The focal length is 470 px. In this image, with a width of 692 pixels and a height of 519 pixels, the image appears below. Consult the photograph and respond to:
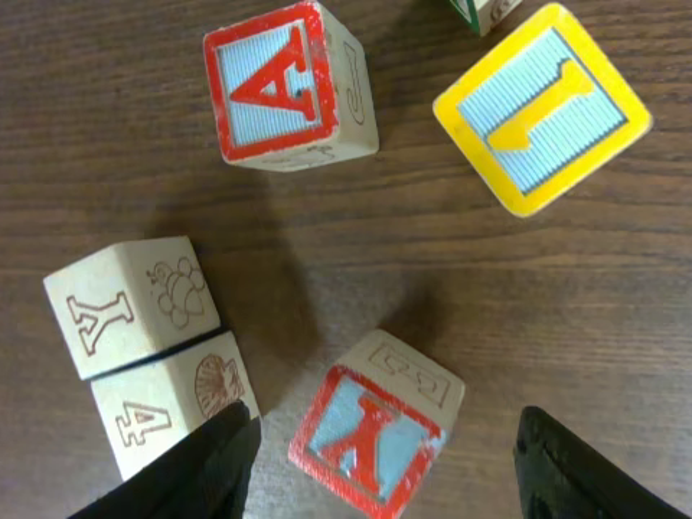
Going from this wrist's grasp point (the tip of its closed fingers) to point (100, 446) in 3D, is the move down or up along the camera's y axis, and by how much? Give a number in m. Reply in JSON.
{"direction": "down", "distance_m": 0.034}

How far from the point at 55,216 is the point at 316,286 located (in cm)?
10.2

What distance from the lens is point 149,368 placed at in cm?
12.6

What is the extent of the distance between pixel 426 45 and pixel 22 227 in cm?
15.7

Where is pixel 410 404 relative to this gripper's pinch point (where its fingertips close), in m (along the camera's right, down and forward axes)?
(0.007, -0.003, 0.008)

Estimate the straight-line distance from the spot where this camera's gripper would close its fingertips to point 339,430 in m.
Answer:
0.017

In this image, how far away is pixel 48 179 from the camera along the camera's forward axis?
172 millimetres

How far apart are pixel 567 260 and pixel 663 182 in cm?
2.9

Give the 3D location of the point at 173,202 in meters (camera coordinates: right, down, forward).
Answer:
(-0.055, -0.018, 0.155)

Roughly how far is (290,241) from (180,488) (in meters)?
0.085

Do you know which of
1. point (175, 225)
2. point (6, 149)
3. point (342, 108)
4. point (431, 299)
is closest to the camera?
point (342, 108)

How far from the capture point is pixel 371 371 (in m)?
0.108

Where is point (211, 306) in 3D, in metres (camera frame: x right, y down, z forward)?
(-0.042, 0.015, 0.149)

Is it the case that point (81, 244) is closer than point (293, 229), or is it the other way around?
point (293, 229)

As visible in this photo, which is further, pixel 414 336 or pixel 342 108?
pixel 414 336

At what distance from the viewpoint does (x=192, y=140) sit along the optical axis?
5.89 inches

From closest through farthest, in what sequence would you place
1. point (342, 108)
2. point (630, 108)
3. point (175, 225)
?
point (630, 108), point (342, 108), point (175, 225)

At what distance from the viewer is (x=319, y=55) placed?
10.0cm

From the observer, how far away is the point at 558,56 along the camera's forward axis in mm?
83

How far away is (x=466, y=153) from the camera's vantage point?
0.299 ft

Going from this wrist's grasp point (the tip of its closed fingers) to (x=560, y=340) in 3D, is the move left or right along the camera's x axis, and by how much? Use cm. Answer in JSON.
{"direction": "right", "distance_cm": 4.9}

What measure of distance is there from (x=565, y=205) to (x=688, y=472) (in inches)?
2.91

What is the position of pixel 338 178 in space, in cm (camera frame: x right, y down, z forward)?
(-0.2, -2.3, 13.4)

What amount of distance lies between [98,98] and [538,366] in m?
0.161

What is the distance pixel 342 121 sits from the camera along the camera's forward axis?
0.102m

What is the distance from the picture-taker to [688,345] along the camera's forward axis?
107 millimetres

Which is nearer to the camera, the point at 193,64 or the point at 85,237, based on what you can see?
the point at 193,64
